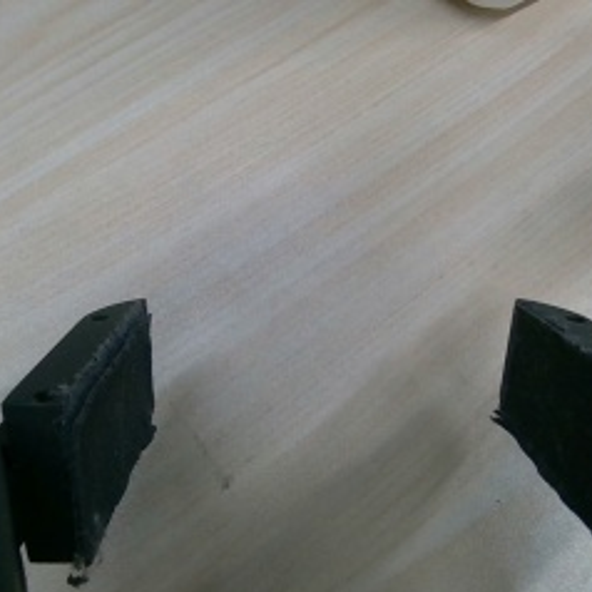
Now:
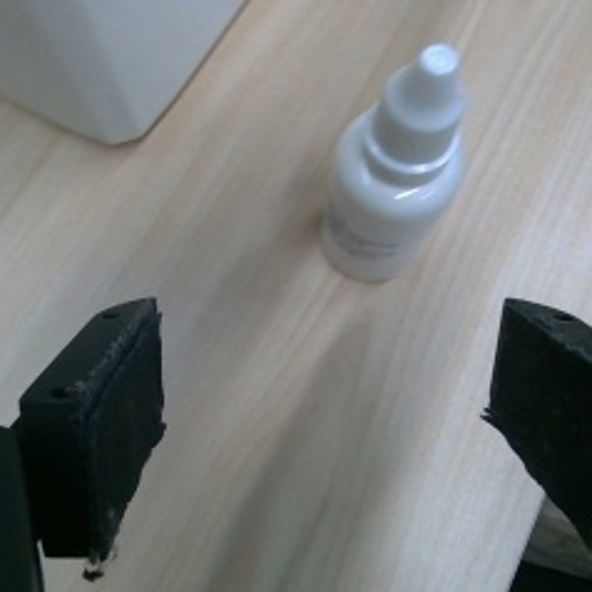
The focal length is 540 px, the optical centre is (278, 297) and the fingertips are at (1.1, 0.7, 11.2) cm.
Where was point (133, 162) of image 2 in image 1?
[483, 35]
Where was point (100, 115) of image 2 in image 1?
out of view
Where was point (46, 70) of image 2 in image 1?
out of view
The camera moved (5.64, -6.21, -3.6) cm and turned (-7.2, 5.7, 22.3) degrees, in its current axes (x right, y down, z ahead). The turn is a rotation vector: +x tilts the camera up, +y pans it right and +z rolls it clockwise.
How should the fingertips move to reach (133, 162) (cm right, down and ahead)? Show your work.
In image 1: (483, 35)
Lens distortion: small
Corrected for the turn = (483, 35) rotated by (7.2, -5.7, -22.3) degrees = (306, -99)
Shift in y = -99 − 162 = -261 px
Pixels from centre = -99 − 297 = -396 px
Depth = (focal length × move down − pixels from centre × move ahead) / shift = (540 × (-6.21) − (-396) × (-3.6)) / (-261) = (-3353.4 − 1425.6) / (-261) = -4779 / (-261) = 18.3 cm
Right of the camera = (x − centre x) × depth / focal length = (133 − 278) × 18.3 / 540 = -4.9 cm
Down from the camera = (y − centre y) × depth / focal length = (162 − 297) × 18.3 / 540 = -4.6 cm
From the fingertips = (right, down, depth) − fingertips = (-4.9, -4.6, 18.3) − (1.1, 0.7, 11.2) = (-6.0, -5.3, 7.1) cm
Between the fingers? no
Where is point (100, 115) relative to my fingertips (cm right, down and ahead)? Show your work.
In image 1: out of view, so can't triangulate
Depth by eye ≈ 16.0 cm
Right of the camera = (x − centre x) × depth / focal length = (100 − 278) × 16.0 / 540 = -5.3 cm
Down from the camera = (y − centre y) × depth / focal length = (115 − 297) × 16.0 / 540 = -5.4 cm
From the fingertips = (right, down, depth) − fingertips = (-5.3, -5.4, 16.0) − (1.1, 0.7, 11.2) = (-6.4, -6.1, 4.8) cm
Between the fingers? no
